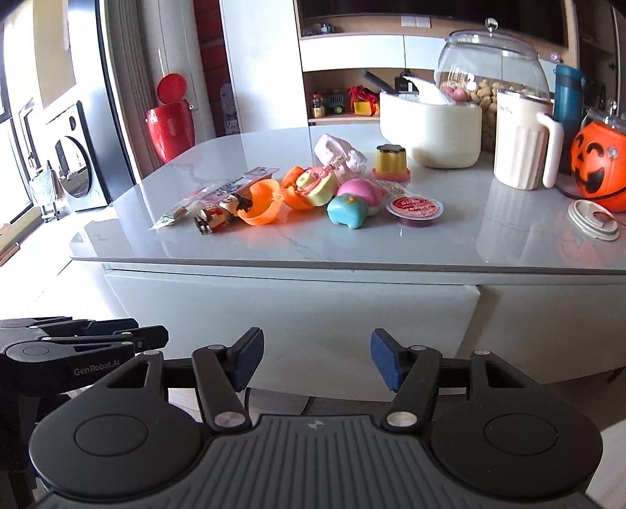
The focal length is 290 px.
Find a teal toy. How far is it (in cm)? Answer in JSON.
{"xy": [346, 209], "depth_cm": 27.3}
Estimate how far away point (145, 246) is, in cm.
31.0
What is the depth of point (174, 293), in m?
0.303
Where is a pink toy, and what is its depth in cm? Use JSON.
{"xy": [362, 188], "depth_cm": 28.4}
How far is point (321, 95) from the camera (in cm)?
144.9
